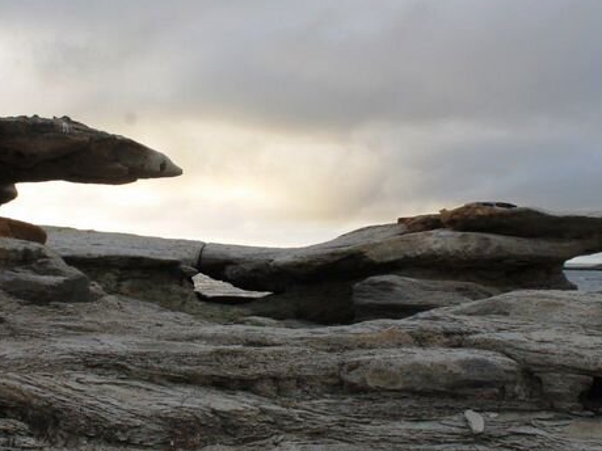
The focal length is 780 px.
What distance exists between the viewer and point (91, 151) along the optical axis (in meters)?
23.8

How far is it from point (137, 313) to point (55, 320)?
3003 millimetres

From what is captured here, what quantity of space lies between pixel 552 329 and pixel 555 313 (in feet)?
6.20

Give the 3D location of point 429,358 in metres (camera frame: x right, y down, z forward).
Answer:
(2.70, 2.82, 16.96)

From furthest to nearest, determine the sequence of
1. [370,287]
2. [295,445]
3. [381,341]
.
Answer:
1. [370,287]
2. [381,341]
3. [295,445]

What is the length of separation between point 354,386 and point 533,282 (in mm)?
18092

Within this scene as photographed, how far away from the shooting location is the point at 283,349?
17.4m

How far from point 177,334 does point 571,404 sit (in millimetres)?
8740

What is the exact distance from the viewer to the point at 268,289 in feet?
119

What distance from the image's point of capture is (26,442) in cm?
1412

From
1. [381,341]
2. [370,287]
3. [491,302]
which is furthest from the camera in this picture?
[370,287]

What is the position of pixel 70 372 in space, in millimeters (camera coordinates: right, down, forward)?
(-4764, 3053, 15883)

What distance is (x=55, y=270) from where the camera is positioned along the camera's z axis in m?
20.8

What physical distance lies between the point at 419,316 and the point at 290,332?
11.6ft

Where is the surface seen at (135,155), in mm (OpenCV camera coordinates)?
(-5326, -2258, 24751)

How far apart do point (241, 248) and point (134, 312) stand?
52.6 feet

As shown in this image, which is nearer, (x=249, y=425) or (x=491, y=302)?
(x=249, y=425)

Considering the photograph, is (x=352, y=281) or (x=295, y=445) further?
(x=352, y=281)

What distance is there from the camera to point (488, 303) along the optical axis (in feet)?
73.1

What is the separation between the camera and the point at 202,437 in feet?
49.4

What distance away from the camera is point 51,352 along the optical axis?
53.7 feet

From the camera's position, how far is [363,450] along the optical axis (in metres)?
15.2

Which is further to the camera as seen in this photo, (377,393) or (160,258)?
(160,258)
